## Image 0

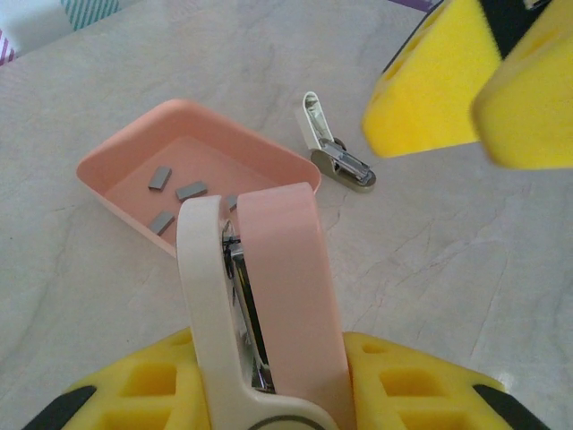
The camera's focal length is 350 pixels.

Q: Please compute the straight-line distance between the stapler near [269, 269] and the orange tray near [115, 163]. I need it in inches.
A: 12.0 inches
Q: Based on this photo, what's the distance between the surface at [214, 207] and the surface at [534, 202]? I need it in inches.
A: 14.9 inches
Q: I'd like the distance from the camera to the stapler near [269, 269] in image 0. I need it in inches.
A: 2.5 inches
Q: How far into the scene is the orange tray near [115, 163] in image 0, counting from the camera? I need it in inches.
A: 12.7 inches
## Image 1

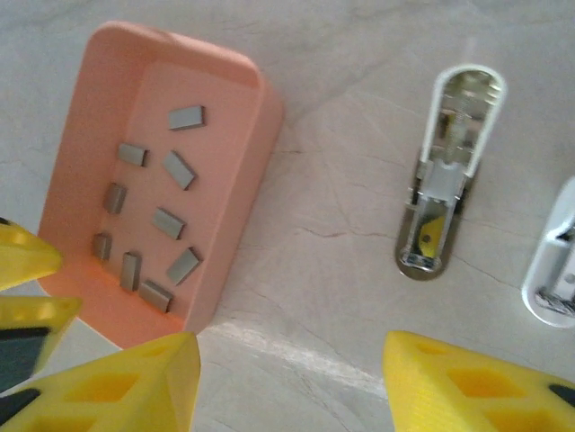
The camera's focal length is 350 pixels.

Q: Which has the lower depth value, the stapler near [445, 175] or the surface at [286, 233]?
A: The stapler near [445, 175]
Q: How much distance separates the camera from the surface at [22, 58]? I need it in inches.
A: 12.0 inches
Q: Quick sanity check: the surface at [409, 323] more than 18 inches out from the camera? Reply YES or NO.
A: NO
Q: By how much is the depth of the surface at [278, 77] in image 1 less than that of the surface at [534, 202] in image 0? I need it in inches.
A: 5.0 inches
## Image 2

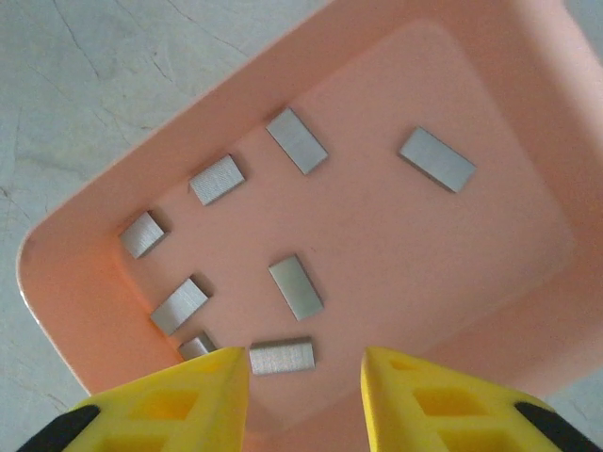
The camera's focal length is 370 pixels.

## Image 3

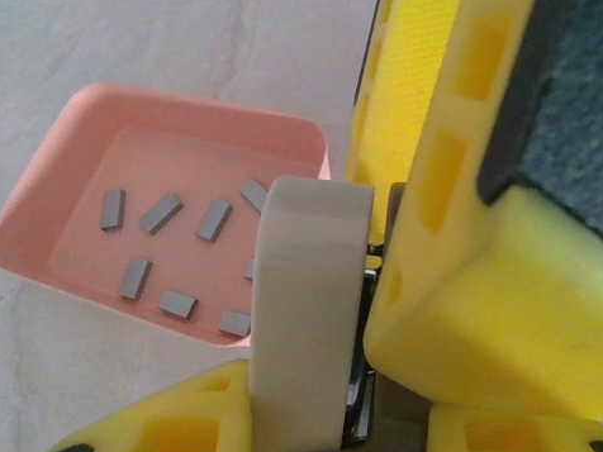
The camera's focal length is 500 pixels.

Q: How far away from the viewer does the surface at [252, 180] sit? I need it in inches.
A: 12.4 inches
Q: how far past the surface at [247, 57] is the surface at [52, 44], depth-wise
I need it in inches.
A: 2.2 inches
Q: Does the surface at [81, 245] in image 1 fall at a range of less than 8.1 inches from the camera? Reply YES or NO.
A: NO
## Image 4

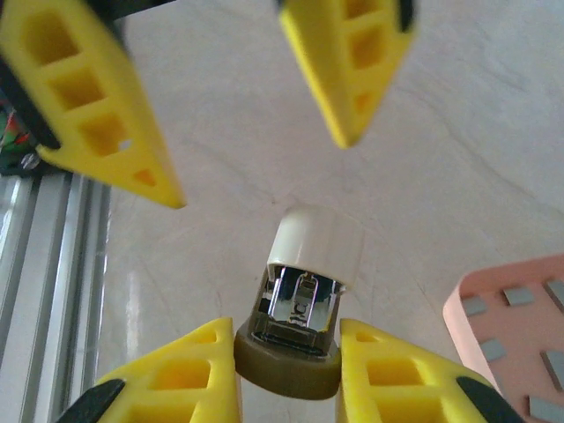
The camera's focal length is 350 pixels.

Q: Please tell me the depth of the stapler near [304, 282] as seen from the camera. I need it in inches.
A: 3.2 inches
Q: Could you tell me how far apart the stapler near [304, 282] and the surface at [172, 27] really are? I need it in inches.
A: 19.6 inches
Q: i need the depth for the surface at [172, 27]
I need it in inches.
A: 18.6 inches
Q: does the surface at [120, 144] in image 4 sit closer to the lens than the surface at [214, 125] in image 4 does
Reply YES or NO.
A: YES
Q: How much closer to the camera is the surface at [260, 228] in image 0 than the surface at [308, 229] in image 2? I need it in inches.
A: 3.5 inches
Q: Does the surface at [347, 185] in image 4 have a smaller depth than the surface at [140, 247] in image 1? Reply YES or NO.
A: NO
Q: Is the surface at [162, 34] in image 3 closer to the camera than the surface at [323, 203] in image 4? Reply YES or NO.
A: NO
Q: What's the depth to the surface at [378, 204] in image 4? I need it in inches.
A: 12.6 inches
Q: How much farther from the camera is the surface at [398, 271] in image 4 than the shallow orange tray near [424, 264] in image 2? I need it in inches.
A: 5.3 inches
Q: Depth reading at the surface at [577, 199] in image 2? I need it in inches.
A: 5.1 inches
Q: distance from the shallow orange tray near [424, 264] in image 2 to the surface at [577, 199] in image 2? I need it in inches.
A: 2.3 inches
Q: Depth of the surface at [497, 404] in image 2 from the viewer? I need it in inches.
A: 2.5 inches
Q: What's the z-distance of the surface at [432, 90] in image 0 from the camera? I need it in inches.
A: 4.7 inches
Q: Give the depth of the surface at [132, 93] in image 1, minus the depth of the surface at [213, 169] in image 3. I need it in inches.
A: -3.0 inches
